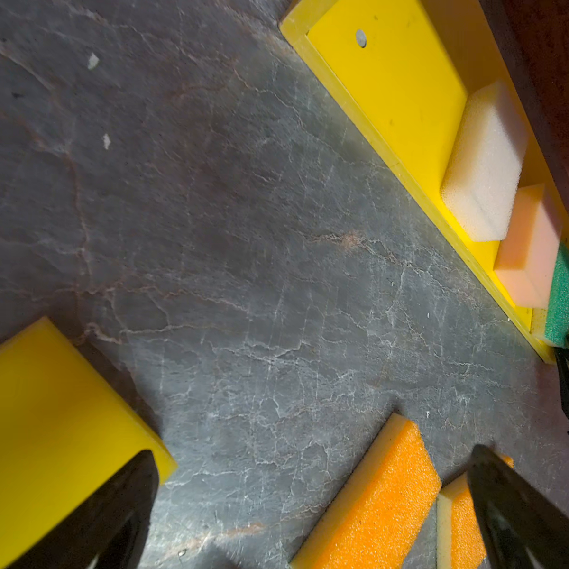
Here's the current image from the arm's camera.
Which image direction, left or right, takes a centred tool toward the green sponge at (548,321)?
Options: left | right
-> right
If a tool sweeps the orange sponge at (365,532) leftward in the camera image, does the orange sponge at (365,532) get closer to the green sponge at (548,321)?
Options: yes | no
-> no
